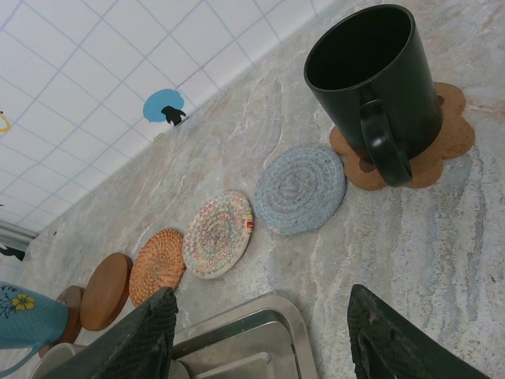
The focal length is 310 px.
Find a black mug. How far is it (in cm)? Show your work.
Location: (377, 39)
Edges: (340, 22), (428, 146)
Apparent span = sqrt((428 - 340)**2 + (146 - 22)**2) = 152 px
Physical span ~ 12.0 cm
Depth = focal length * physical span / apparent span = 310 * 12.0 / 152 = 24.5 cm
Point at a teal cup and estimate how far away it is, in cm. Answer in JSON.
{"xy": [34, 320], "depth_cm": 41.8}
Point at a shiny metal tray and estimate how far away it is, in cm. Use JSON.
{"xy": [256, 339], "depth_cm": 27.0}
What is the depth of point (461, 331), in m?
0.190
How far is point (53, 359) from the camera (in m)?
0.247
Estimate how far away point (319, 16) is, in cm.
49.7
